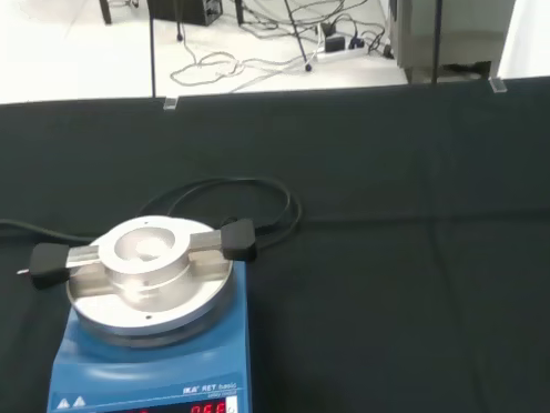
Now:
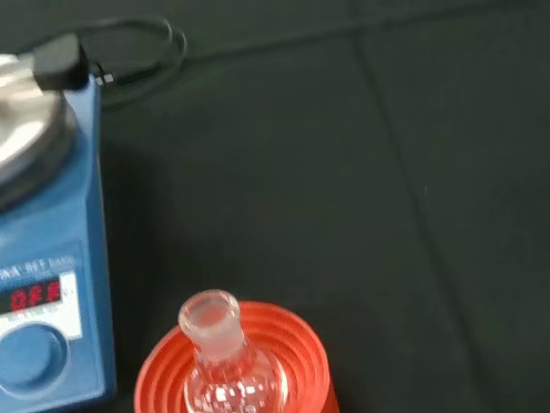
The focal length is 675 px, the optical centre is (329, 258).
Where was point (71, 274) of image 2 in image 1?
[234, 397]
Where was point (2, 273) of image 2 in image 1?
[185, 390]
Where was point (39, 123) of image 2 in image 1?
[218, 282]
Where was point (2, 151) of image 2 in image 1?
[193, 300]
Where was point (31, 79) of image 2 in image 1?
[216, 248]
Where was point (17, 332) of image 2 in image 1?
out of view
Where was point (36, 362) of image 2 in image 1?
out of view
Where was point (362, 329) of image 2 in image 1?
out of view
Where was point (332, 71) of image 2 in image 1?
[413, 251]
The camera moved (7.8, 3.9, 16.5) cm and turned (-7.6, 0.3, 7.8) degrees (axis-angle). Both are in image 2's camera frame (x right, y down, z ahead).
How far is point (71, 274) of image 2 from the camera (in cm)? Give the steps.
In image 1: (234, 397)
Lens distortion: small
Without the rotation = (234, 397) rotated by (7.6, -0.3, -7.8) degrees = (246, 317)
Shift in x = 246 - 71 = 175 px
Pixels from centre = 246 - 329 = -83 px
Depth = (focal length * move right - pixels from centre * move ahead) / shift = (675 * 7.8 - (-83) * 16.5) / 175 = (5265 - (-1369.5)) / 175 = 6634.5 / 175 = 37.9 cm
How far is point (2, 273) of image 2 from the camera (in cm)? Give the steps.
In image 1: (185, 390)
Lens distortion: small
Without the rotation = (185, 390) rotated by (7.6, -0.3, -7.8) degrees = (197, 317)
Shift in x = 197 - 2 = 195 px
Pixels from centre = 197 - 329 = -132 px
Depth = (focal length * move right - pixels from centre * move ahead) / shift = (675 * 7.8 - (-132) * 16.5) / 195 = (5265 - (-2178)) / 195 = 7443 / 195 = 38.2 cm
